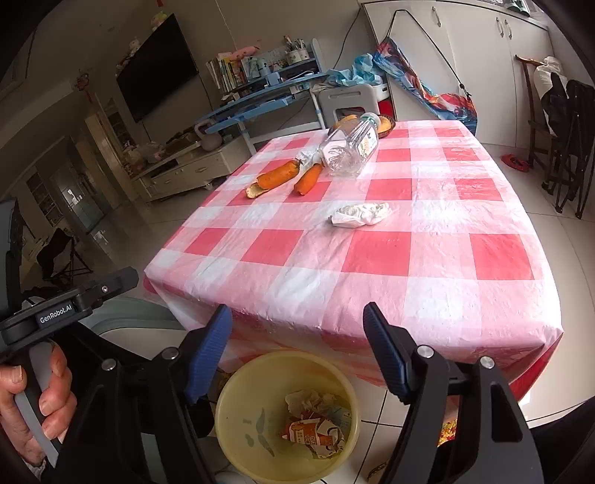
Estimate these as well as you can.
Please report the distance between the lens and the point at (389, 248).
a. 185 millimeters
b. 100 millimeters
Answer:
a.
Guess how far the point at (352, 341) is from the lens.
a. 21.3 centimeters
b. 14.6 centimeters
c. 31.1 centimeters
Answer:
b.
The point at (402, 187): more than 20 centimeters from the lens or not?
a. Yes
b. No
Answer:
a.
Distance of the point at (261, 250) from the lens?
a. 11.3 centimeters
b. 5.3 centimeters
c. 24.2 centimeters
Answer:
c.
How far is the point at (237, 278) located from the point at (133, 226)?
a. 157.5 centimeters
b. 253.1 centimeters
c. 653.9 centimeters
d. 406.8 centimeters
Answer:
b.
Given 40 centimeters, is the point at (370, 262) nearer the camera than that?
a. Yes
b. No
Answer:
a.
